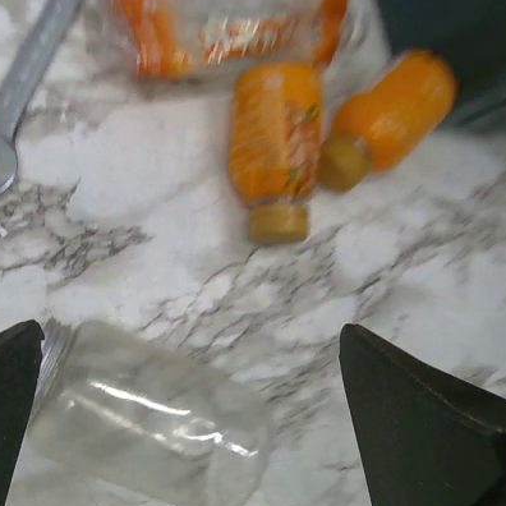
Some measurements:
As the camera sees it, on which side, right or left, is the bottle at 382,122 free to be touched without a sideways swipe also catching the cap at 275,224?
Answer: right
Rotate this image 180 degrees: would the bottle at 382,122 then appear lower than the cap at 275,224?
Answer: yes
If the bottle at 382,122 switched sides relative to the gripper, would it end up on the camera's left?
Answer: yes
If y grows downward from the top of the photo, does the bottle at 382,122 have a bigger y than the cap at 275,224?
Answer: no
